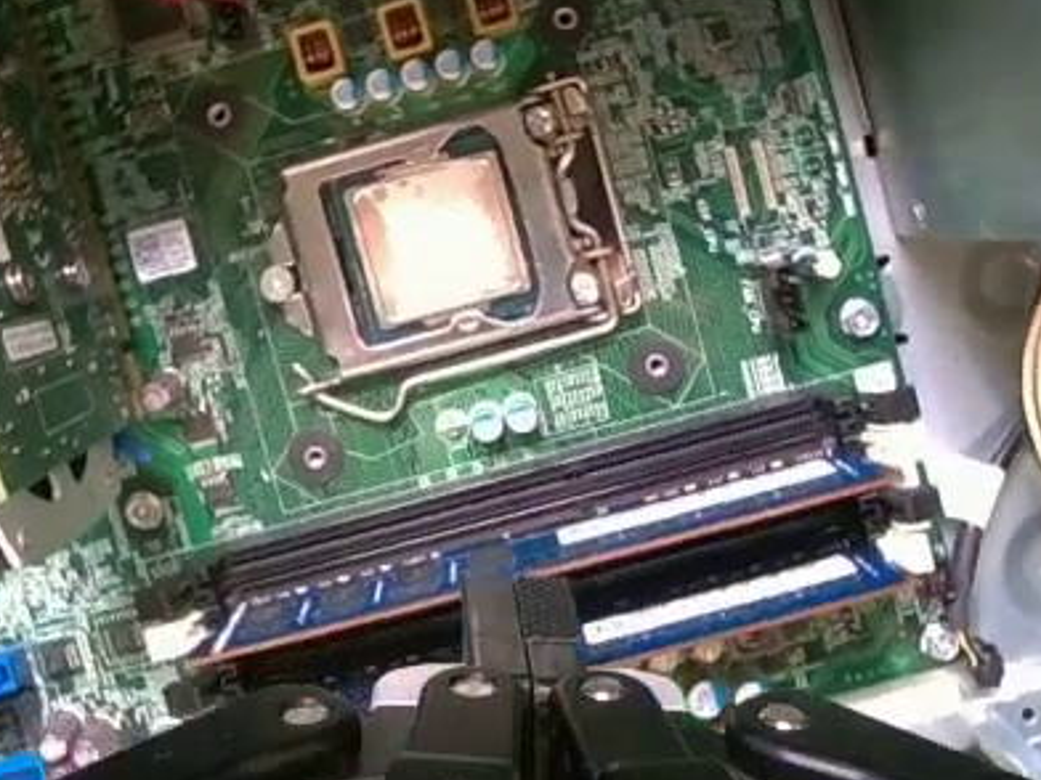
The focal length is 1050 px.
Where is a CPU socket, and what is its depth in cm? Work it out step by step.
Pixel: (447, 250)
Edges: (285, 312), (616, 204)
Apparent size = sqrt((616 - 285)**2 + (312 - 204)**2) = 348 px
Physical size ~ 7.3 cm
Distance = focal length * physical size / apparent size = 1050 * 7.3 / 348 = 22.0 cm
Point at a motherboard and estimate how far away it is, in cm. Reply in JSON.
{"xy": [277, 96], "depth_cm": 22.1}
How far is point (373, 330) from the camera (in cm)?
22.0
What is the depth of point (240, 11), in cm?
21.5
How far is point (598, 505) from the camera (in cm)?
21.7
